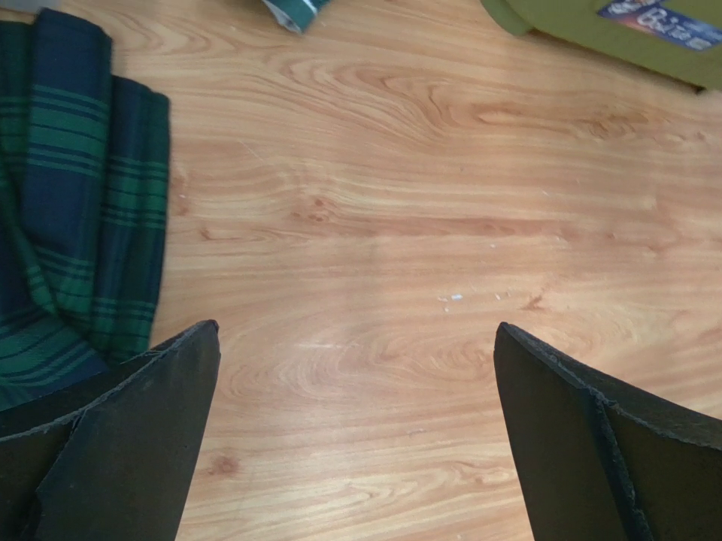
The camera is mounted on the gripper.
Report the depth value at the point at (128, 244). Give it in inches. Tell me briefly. Around 11.0 in.
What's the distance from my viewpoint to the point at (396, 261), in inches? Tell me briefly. Somewhere near 13.9 in.
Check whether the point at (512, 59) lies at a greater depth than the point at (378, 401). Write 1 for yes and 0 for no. 1
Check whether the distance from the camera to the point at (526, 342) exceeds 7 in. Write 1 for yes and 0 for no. 0
